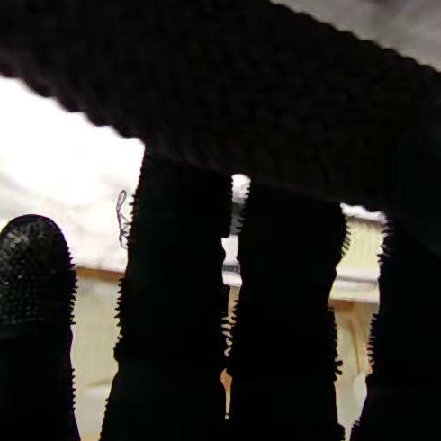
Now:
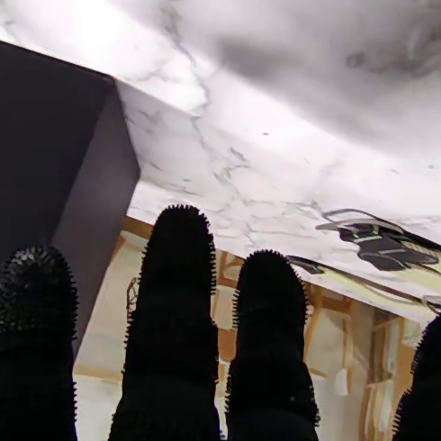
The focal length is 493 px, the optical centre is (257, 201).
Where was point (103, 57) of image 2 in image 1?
out of view
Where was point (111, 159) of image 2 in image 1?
out of view
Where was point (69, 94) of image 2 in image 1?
out of view
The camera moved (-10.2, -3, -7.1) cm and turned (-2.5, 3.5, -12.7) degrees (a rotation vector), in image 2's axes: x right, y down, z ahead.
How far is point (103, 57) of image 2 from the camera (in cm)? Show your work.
Match in image 1: out of view, so can't triangulate
Estimated depth ≈ 18.0 cm
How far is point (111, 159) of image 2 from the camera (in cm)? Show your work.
Match in image 1: out of view, so can't triangulate
Estimated depth ≈ 23.3 cm
